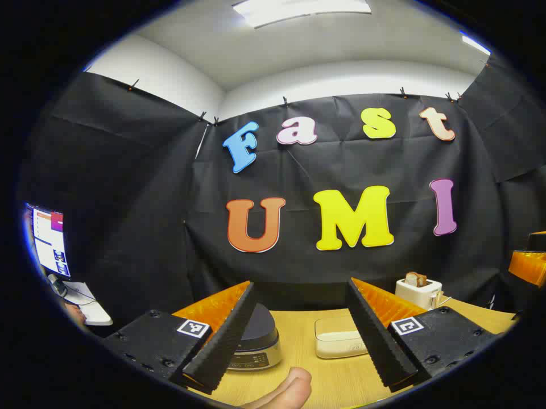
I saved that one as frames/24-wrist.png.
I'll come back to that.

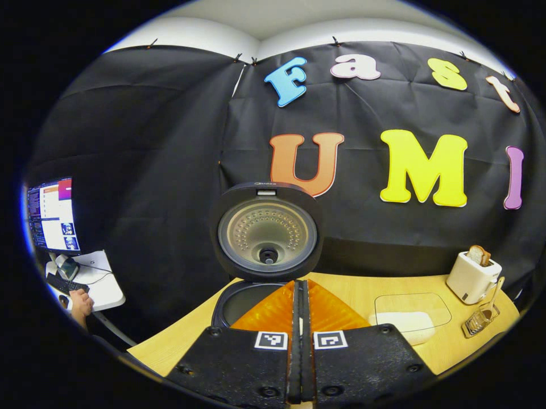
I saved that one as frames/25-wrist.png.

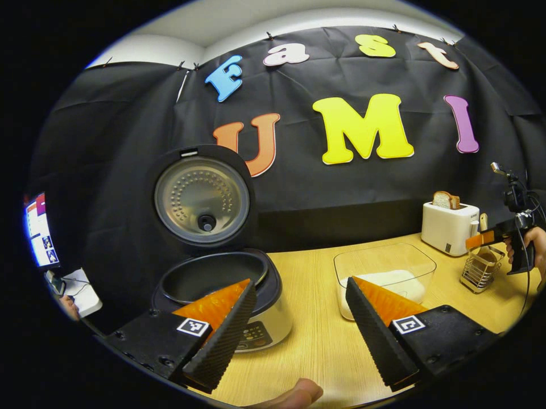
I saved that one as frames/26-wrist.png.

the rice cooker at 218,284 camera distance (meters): 0.307
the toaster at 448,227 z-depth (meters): 0.306
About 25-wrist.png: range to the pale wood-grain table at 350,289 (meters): 0.484
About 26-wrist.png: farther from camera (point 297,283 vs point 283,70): point 283,70
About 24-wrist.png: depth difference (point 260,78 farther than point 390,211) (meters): 1.035
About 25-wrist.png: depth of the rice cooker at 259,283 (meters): 0.350
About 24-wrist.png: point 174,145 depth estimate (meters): 0.908
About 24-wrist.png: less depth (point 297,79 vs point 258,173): point 258,173
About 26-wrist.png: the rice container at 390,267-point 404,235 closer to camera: rice container at 390,267
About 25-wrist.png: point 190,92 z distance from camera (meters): 0.649
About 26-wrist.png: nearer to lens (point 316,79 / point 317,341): point 317,341
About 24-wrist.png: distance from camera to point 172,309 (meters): 0.688
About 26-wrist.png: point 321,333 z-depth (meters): 0.223
